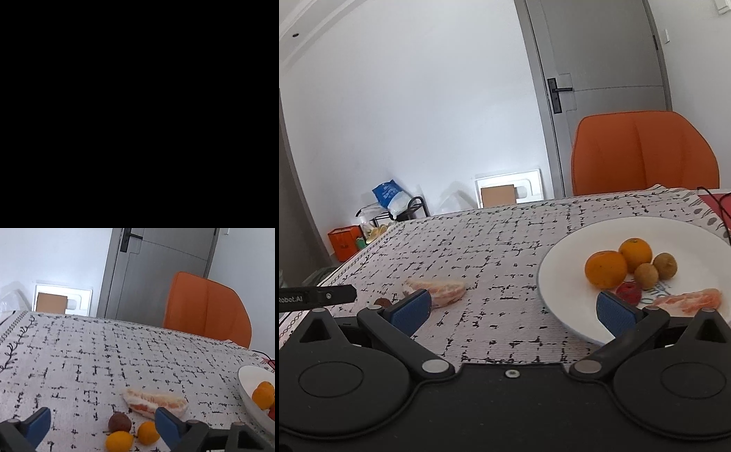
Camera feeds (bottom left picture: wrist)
the brown round fruit at pixel <119, 422> distance from lens (metres) ... 0.196
farther object (the point at <89, 428> | the point at <105, 231>) ... point at <105, 231>
point-to-point distance the point at <50, 364>–the brown round fruit at pixel <119, 422> (metres) ... 0.140
3D distance between the point at <113, 363> and the point at <89, 428> (metres) ... 0.136
the point at <113, 363> z distance from camera (metres) ... 0.321
